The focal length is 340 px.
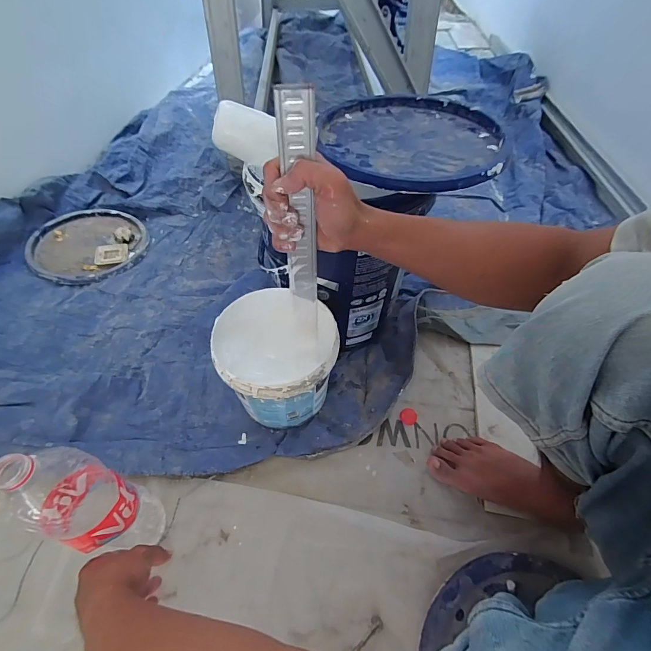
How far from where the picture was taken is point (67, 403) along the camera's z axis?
610mm

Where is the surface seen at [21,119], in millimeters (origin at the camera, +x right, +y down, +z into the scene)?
(-1479, -991, 1653)

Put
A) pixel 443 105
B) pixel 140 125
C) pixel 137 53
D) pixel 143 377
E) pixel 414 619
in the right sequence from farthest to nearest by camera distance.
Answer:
1. pixel 137 53
2. pixel 140 125
3. pixel 143 377
4. pixel 443 105
5. pixel 414 619

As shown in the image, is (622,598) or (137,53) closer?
(622,598)

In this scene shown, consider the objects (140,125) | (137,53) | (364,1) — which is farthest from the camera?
(137,53)

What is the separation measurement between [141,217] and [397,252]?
0.929 m

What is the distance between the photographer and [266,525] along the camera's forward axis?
53.0 cm

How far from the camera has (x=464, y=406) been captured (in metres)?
0.673

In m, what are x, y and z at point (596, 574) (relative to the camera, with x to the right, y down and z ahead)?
(0.385, 0.357, 0.487)

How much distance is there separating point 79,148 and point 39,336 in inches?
65.72

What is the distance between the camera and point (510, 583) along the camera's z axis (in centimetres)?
48.0

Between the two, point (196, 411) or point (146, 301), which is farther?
point (146, 301)

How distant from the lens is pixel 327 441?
2.022 ft

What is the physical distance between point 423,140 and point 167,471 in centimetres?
68.8

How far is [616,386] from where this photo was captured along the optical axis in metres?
0.242

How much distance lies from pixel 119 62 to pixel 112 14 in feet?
0.679

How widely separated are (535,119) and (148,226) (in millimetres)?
1449

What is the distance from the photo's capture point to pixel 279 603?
46.9 centimetres

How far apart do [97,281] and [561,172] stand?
60.95 inches

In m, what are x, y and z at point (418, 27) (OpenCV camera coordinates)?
(0.240, -0.779, 0.952)

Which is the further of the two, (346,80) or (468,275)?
(346,80)

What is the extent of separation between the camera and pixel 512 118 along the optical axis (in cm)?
149.8

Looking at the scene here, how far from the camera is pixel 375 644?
0.444 meters
